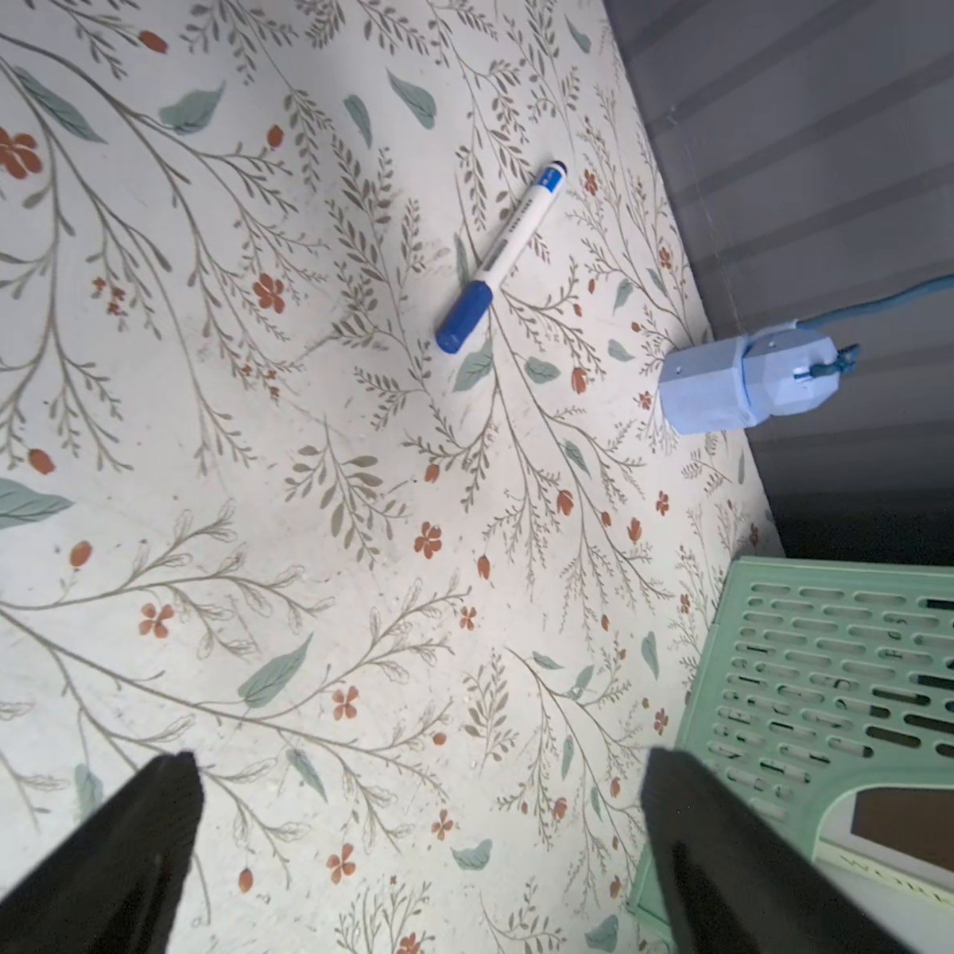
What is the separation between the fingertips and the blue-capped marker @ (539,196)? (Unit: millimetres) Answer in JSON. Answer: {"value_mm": 296}
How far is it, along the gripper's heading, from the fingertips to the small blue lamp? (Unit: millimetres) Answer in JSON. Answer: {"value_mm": 278}
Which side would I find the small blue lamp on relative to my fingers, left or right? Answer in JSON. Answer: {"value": "right"}
